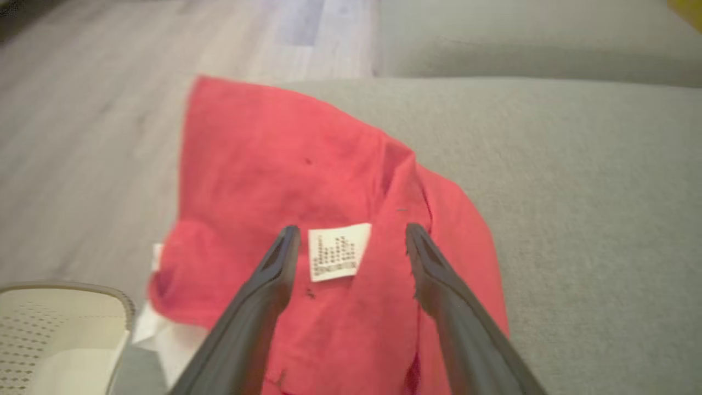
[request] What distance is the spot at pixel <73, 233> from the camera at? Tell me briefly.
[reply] The z-distance from the camera to the spot at pixel <73, 233> is 0.595 m.
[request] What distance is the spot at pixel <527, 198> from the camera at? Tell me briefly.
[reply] The z-distance from the camera to the spot at pixel <527, 198> is 0.173 m.
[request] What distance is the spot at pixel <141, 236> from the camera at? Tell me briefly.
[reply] The z-distance from the camera to the spot at pixel <141, 236> is 0.593 m.
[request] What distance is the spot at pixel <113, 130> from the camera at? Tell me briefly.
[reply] The z-distance from the camera to the spot at pixel <113, 130> is 0.755 m.
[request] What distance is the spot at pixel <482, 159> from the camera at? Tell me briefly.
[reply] The z-distance from the camera to the spot at pixel <482, 159> is 0.191 m.
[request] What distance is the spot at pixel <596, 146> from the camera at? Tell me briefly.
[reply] The z-distance from the camera to the spot at pixel <596, 146> is 0.193 m.
